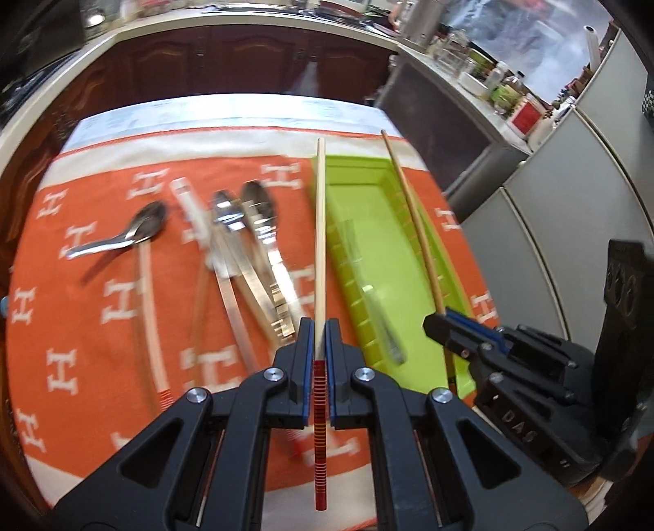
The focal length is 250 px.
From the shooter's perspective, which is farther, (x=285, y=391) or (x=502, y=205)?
(x=502, y=205)

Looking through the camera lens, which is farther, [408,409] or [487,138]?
[487,138]

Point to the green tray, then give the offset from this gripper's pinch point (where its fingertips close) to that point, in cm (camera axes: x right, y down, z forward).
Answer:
[409,262], offset (11.0, -2.8, 16.8)

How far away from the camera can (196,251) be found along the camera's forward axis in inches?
9.21

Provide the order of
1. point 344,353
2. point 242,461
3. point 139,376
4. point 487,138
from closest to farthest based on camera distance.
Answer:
point 242,461 → point 344,353 → point 139,376 → point 487,138

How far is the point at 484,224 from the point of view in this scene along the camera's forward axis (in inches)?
24.07

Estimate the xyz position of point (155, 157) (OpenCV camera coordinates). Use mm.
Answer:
(-227, -137, 273)

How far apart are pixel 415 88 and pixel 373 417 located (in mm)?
1006

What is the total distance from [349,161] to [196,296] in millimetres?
237

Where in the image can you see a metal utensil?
(380, 323)

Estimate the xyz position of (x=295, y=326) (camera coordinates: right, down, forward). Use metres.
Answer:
(-0.023, 0.063, 0.221)

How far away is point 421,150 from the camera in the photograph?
0.781 metres

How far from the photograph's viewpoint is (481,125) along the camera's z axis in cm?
53.3

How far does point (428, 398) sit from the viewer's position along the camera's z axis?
65 mm

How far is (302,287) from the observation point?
0.817 ft

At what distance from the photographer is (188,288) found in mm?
216

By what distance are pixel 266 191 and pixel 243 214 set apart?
0.037 m

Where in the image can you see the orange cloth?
(82, 306)

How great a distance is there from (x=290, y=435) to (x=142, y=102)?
1.095 metres

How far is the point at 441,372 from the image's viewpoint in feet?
0.788
